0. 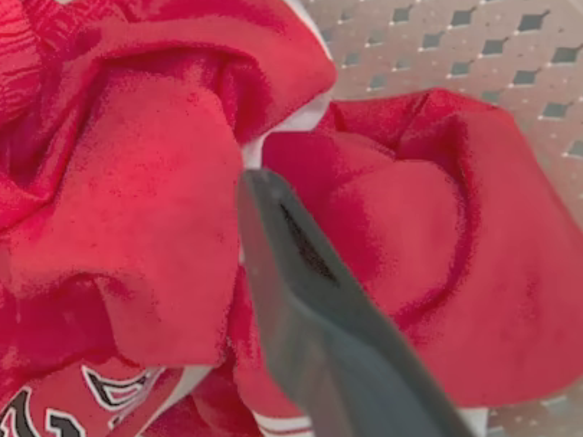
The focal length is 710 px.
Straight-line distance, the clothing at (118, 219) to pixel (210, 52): 0.05 meters.
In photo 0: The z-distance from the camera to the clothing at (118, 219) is 0.17 meters.
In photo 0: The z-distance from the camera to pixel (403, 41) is 0.25 meters.
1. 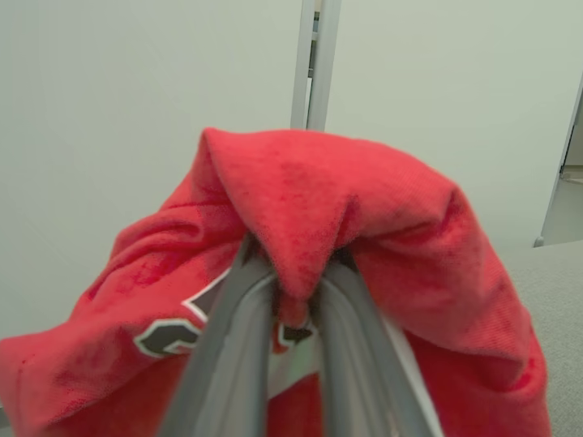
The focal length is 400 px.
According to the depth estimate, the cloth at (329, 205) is 0.07 meters from the camera.
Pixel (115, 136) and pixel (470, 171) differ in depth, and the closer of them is pixel (115, 136).
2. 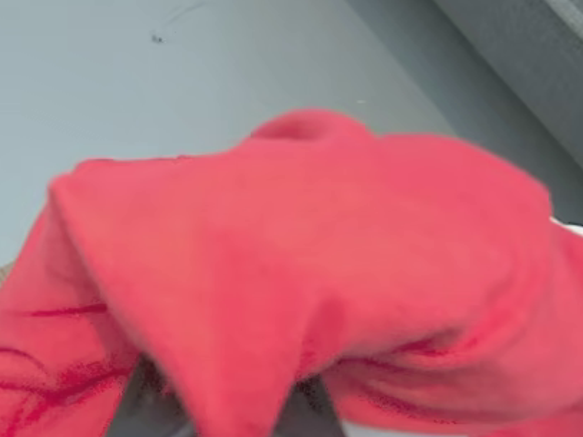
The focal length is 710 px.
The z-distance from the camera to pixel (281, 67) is 0.44 meters.
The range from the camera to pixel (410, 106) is 0.45 meters.
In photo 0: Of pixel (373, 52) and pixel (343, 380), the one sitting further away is pixel (373, 52).
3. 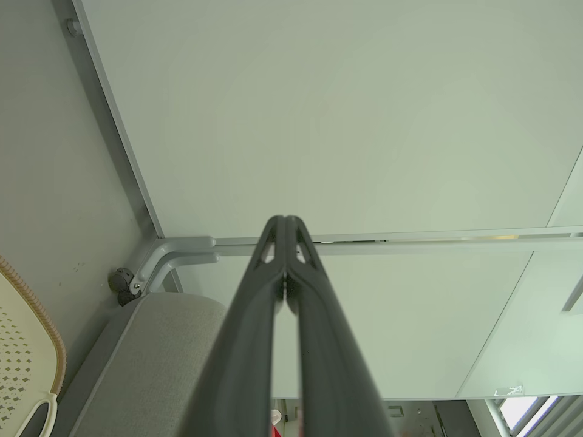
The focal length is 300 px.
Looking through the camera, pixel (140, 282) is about 0.80 meters away.
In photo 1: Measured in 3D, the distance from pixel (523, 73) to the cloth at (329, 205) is 1.25 meters.
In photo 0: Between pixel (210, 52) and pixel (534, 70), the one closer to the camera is pixel (210, 52).
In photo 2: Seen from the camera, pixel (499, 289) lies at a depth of 0.09 meters.
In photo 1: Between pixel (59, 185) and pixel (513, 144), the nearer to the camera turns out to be pixel (59, 185).
